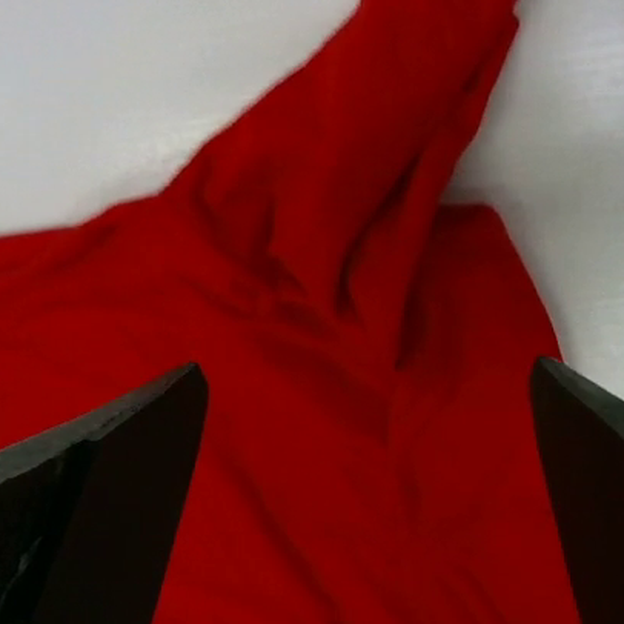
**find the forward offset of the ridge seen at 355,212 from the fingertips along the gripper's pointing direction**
I'd say 0.08 meters.

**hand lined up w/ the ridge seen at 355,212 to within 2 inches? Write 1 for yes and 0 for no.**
1

